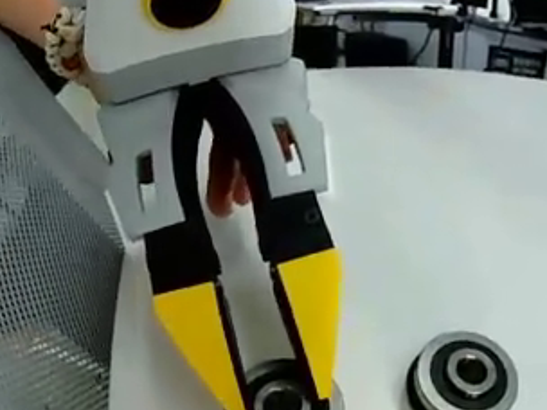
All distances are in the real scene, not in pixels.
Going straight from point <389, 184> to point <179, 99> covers 0.167 meters.
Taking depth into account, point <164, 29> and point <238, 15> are 0.025 meters apart.
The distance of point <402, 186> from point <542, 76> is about 2.219 meters.
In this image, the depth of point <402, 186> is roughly 0.259 meters.
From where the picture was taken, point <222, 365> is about 0.107 meters away.
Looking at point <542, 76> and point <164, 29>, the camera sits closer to point <164, 29>.
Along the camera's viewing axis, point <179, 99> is 0.146 meters out.
